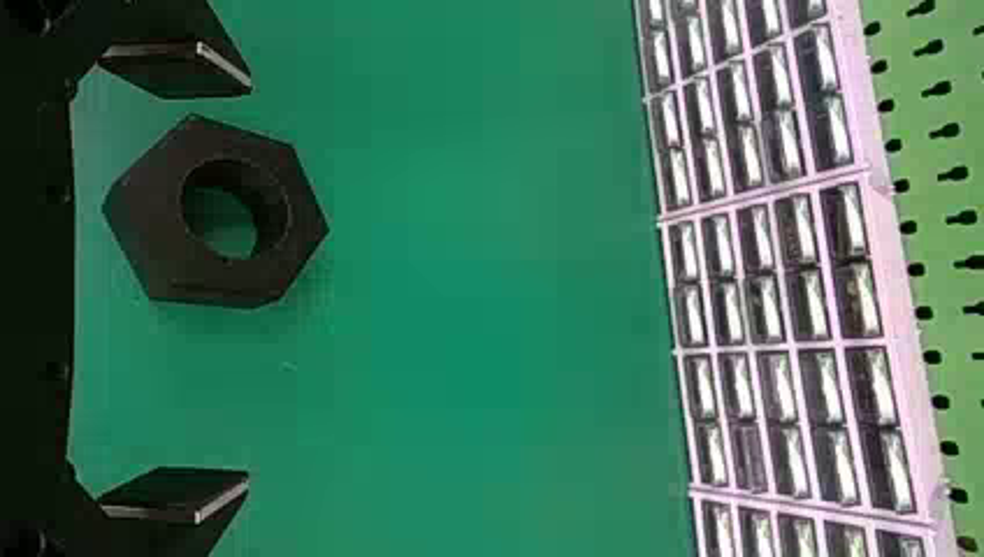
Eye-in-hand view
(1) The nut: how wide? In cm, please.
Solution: roughly 8.8 centimeters
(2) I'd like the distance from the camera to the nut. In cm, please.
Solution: roughly 21.7 centimeters
